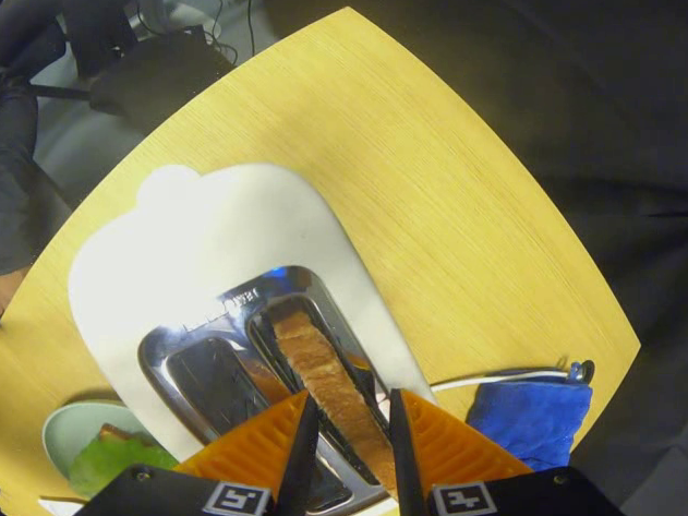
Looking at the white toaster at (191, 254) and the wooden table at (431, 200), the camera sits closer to the white toaster.
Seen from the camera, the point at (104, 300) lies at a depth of 11.8 centimeters.
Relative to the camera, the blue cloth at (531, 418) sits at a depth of 33.5 centimeters.
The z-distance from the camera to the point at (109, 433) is 25.0 centimeters.
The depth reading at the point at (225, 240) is 13.0 centimeters.
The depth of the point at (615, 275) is 55.0 centimeters.
